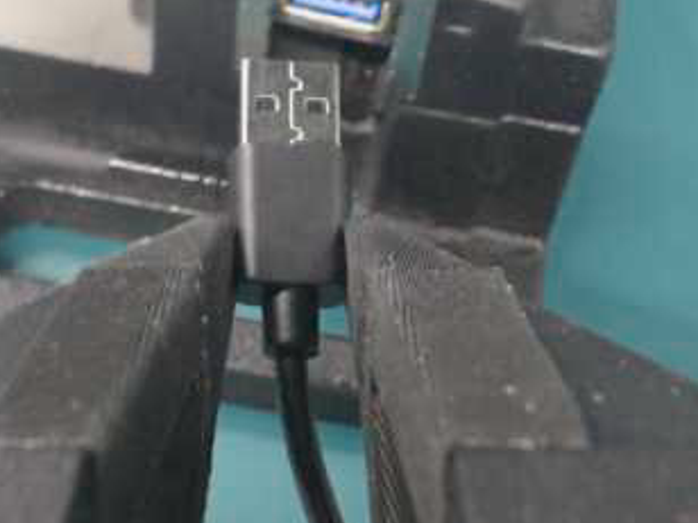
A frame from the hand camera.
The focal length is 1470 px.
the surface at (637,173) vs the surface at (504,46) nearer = The surface at (504,46)
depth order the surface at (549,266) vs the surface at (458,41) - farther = The surface at (549,266)
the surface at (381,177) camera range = 0.233 m
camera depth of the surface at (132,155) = 0.236 m
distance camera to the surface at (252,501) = 0.221 m
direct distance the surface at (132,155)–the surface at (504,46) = 0.064 m
